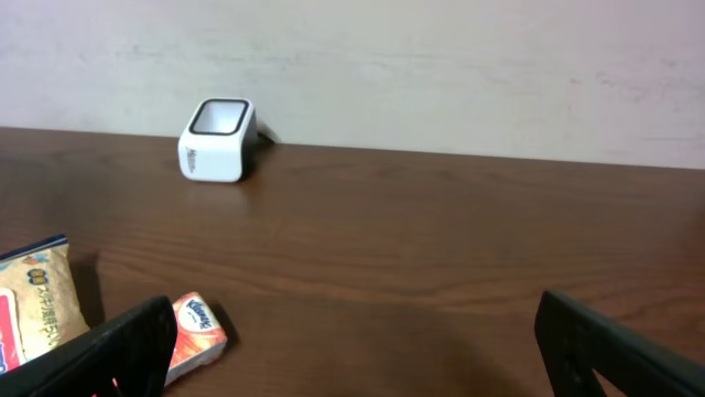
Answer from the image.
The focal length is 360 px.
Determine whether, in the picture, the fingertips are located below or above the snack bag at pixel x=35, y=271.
below
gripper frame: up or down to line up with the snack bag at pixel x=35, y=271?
down
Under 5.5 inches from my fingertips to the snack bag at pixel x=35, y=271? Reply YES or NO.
NO
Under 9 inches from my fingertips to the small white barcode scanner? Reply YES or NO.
NO
